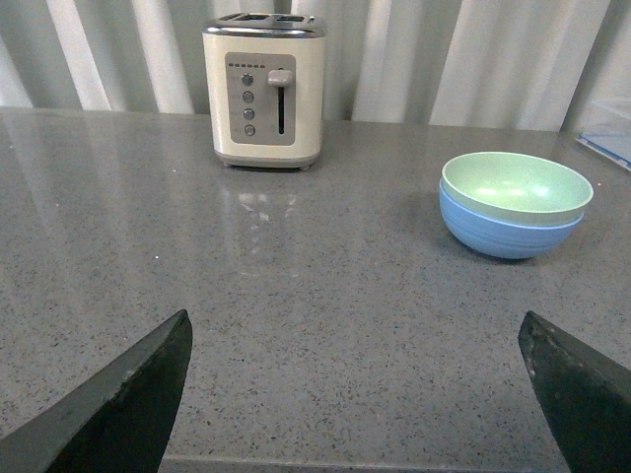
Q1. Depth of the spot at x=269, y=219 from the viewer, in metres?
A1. Roughly 0.445 metres from the viewpoint.

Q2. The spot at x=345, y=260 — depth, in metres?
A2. 0.381 metres or so.

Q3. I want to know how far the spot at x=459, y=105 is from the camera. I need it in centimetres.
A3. Its depth is about 76.8 centimetres.

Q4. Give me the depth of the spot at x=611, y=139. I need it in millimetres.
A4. Looks like 682 millimetres.

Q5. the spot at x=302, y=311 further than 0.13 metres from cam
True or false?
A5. True

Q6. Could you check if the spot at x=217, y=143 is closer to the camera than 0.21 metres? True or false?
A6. False

